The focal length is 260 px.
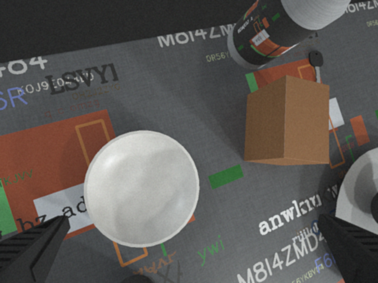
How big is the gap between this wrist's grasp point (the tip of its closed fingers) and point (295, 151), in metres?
0.205

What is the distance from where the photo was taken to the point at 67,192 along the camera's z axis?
10.64 inches

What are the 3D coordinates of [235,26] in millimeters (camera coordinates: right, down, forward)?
(59, -148, 338)

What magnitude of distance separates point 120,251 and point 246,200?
0.162m

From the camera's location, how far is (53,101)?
27.6cm

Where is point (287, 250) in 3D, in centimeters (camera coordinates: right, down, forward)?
(13.0, 14.4, 34.8)

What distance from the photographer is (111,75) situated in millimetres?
298

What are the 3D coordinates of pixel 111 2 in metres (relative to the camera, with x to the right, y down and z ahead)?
(-0.321, -0.577, 1.091)

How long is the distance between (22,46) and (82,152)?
0.919m

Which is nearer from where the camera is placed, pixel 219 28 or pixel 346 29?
pixel 219 28

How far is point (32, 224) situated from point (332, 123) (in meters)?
0.409

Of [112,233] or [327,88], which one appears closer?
[112,233]

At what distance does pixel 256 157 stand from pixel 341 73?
0.228 metres

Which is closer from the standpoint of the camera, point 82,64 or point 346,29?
point 82,64

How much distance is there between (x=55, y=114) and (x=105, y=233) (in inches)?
5.19

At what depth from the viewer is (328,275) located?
36.5 centimetres

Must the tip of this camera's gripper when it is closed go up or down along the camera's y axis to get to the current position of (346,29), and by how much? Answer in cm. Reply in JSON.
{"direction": "up", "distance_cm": 21.3}

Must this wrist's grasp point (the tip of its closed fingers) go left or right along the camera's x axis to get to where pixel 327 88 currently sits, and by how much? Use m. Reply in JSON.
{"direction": "right", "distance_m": 0.155}

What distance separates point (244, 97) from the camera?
353mm

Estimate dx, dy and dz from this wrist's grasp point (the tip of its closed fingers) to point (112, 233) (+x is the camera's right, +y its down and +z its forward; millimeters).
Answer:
(-77, 61, 160)

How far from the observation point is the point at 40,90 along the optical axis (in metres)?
0.273

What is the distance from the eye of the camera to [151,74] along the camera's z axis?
31.4 cm

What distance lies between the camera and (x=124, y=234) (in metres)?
0.269

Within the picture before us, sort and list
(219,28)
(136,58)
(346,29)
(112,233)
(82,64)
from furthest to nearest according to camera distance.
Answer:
(346,29), (219,28), (136,58), (82,64), (112,233)

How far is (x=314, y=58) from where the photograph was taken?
0.398 meters

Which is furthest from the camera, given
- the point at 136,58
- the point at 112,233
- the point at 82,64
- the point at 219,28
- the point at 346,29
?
the point at 346,29

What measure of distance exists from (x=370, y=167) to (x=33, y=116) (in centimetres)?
45.4
